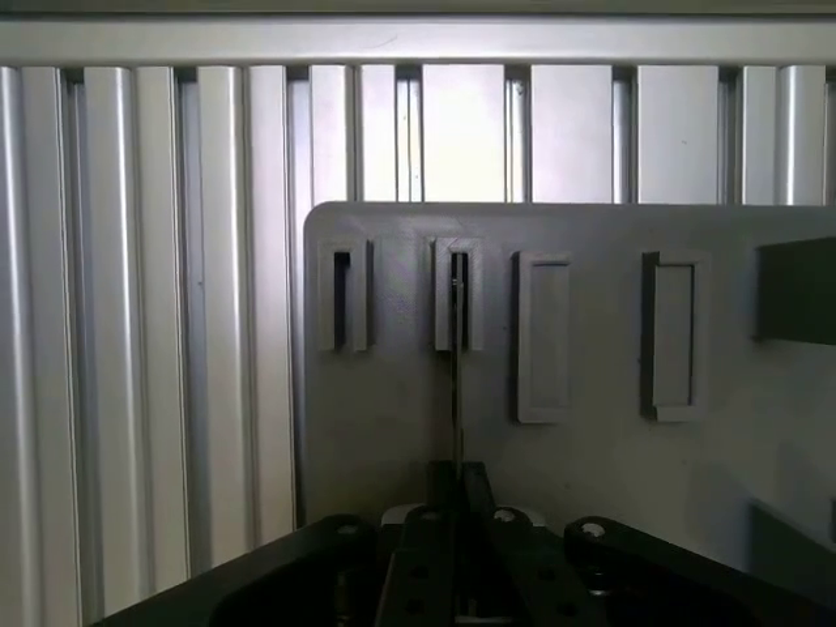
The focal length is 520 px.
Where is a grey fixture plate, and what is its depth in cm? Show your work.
Position in the image: (602, 457)
Endpoints: (306, 373), (811, 378)
Apparent span = √((811 - 306)² + (378 - 373)²) = 505 px
True span ≈ 18.4 cm
Depth = focal length · true span / apparent span = 520 · 18.4 / 505 = 18.9 cm
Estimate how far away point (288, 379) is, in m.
0.187
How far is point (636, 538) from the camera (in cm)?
9.7
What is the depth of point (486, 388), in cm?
18.4
